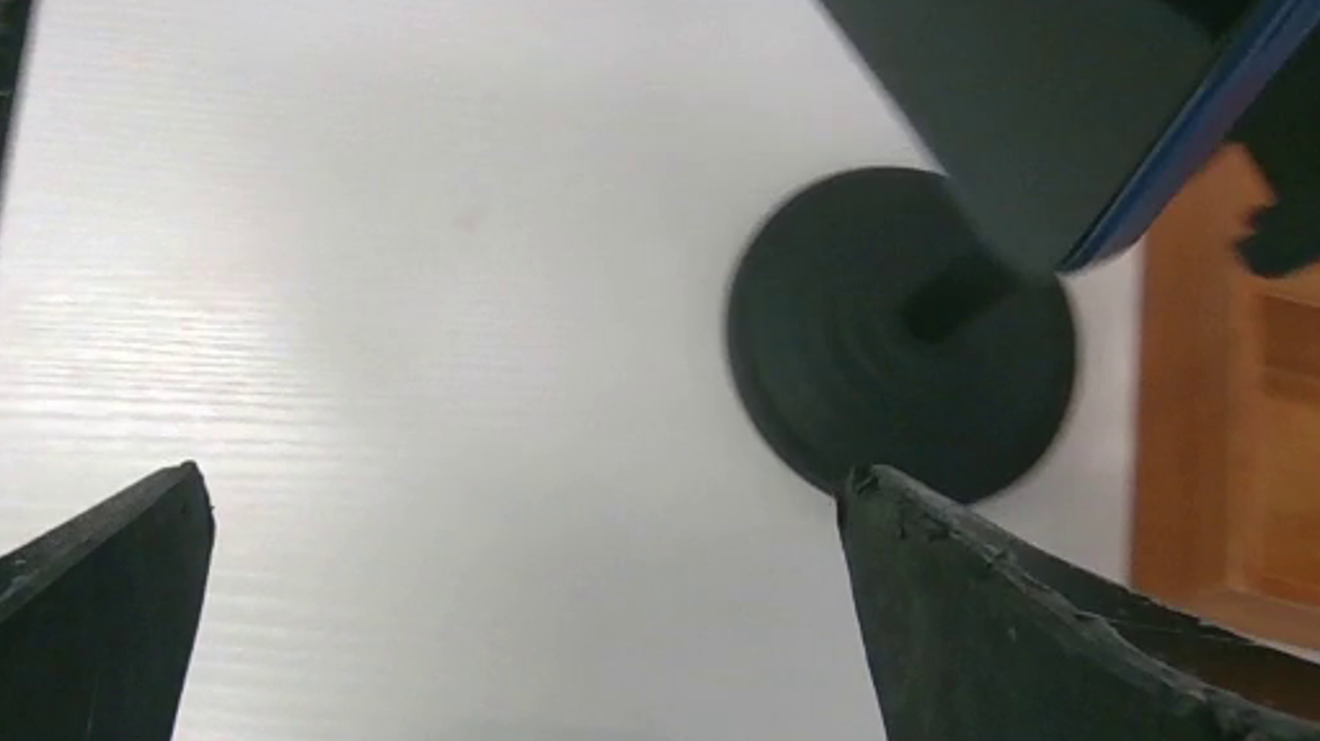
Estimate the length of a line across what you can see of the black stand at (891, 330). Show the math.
Real span ≈ 10.8 cm
Endpoints: (730, 318), (1073, 345)
Span in pixels = sqrt((1073 - 730)^2 + (345 - 318)^2) = 344 px
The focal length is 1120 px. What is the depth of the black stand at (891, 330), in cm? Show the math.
Depth = focal length * real span / span in pixels = 1120 * 10.8 / 344 = 35.2 cm
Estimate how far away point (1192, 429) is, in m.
0.326
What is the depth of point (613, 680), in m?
0.315
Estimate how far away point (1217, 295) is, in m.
0.328
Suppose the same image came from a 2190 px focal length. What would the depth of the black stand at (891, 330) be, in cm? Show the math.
Depth = focal length * real span / span in pixels = 2190 * 10.8 / 344 = 68.8 cm
